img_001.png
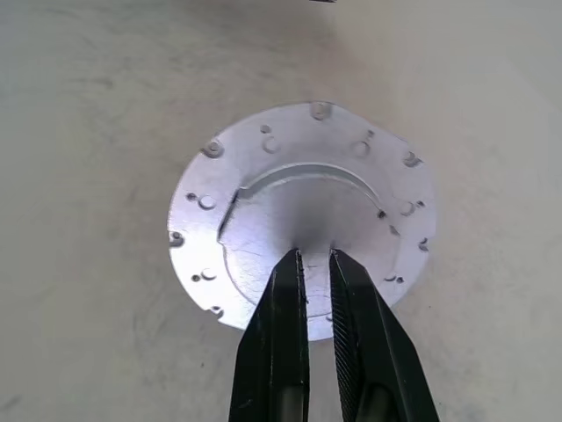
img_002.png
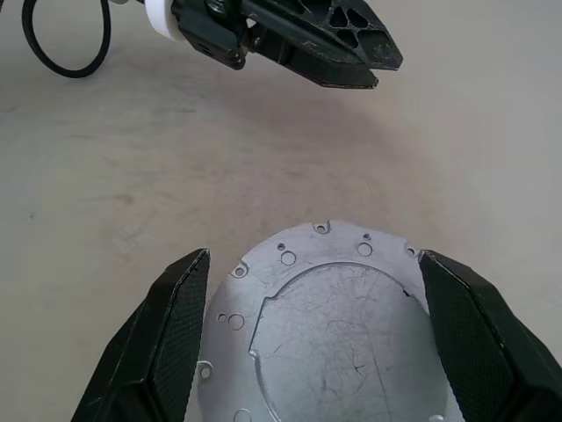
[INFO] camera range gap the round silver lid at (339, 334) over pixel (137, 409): 32 millimetres.
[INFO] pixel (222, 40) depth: 146 millimetres.
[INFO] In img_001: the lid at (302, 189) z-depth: 106 millimetres.
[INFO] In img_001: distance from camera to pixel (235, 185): 104 millimetres.
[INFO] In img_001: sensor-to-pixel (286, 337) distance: 66 millimetres.
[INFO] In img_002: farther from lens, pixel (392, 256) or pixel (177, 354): Pixel (392, 256).
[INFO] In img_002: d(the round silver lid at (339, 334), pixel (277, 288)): 21 millimetres.
